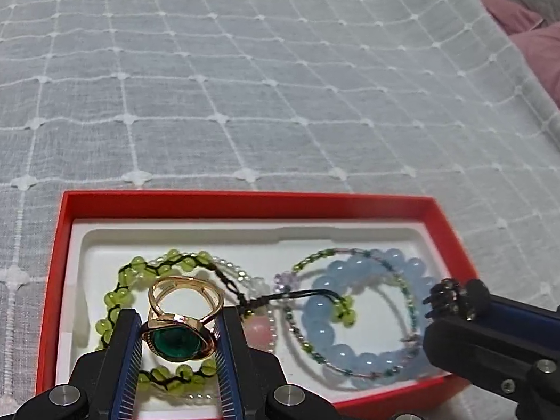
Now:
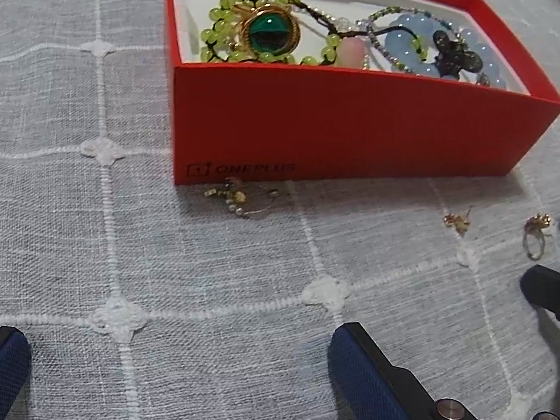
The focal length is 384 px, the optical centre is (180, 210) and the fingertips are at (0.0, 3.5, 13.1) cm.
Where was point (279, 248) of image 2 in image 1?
out of view
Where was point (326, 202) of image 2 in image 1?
out of view
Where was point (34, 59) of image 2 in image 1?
out of view
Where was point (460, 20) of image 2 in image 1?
[408, 239]
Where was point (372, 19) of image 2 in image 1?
[296, 271]
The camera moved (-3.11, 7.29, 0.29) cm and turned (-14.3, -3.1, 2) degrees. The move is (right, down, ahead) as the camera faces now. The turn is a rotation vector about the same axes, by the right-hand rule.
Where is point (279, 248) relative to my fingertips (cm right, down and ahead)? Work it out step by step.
Match in image 1: out of view, so can't triangulate
Depth ≈ 12.9 cm
Right of the camera = (x - centre x) * depth / focal length = (279 - 180) * 12.9 / 384 = 3.3 cm
Down from the camera = (y - centre y) * depth / focal length = (248 - 210) * 12.9 / 384 = 1.3 cm
Offset = (right, down, depth) - fingertips = (3.3, 1.3, 12.9) - (0.0, 3.5, 13.1) = (3.3, -2.2, -0.2) cm
Between the fingers? no
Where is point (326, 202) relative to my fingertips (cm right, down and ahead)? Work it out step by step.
Match in image 1: out of view, so can't triangulate
Depth ≈ 13.9 cm
Right of the camera ≈ 5.6 cm
Down from the camera ≈ -0.3 cm
Offset = (right, down, depth) - fingertips = (5.6, -0.3, 13.9) - (0.0, 3.5, 13.1) = (5.6, -3.8, 0.8) cm
Between the fingers? no
